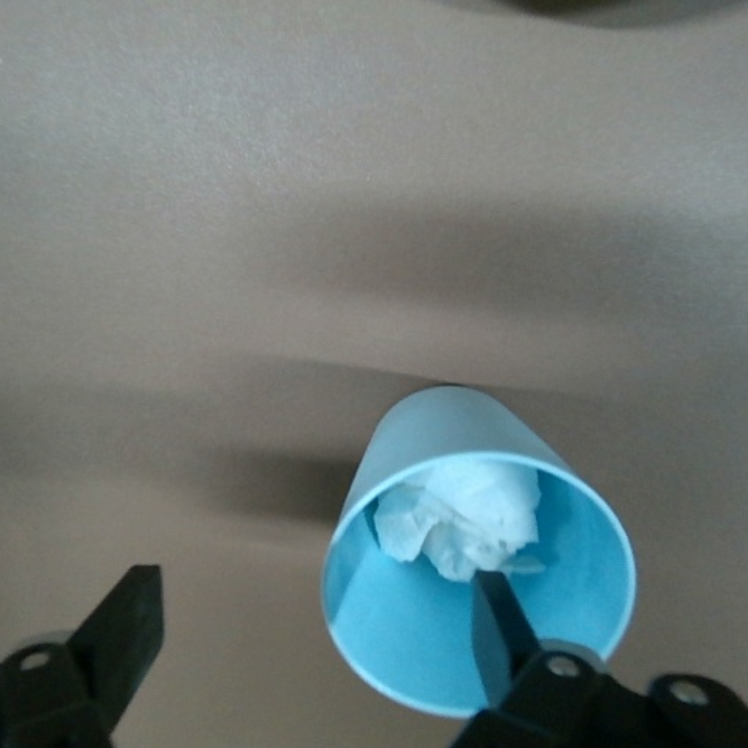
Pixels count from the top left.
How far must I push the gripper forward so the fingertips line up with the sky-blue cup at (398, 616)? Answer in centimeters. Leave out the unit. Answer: 0.8
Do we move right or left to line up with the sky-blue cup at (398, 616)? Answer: right
